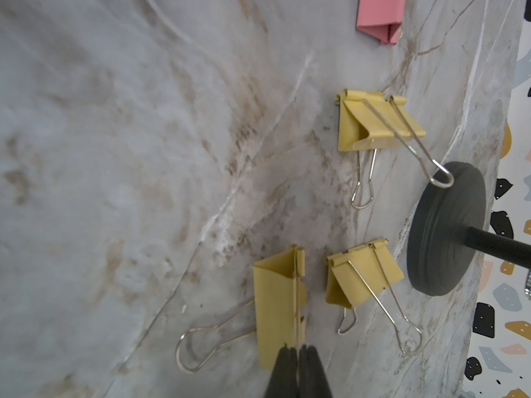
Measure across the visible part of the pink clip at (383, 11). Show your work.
Actual size ≈ 2.1 cm
Edges: (357, 9), (404, 13)
Size in the image = √((404 − 357)² + (13 − 9)²) = 47 px
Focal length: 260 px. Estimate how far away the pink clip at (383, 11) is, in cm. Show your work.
Distance = focal length × actual size ÷ size in the image = 260 × 2.1 ÷ 47 = 11.6 cm
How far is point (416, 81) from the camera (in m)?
0.17
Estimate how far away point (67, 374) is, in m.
0.08
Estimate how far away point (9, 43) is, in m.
0.06
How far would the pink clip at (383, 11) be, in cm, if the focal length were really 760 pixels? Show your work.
Distance = focal length × actual size ÷ size in the image = 760 × 2.1 ÷ 47 = 34.0 cm
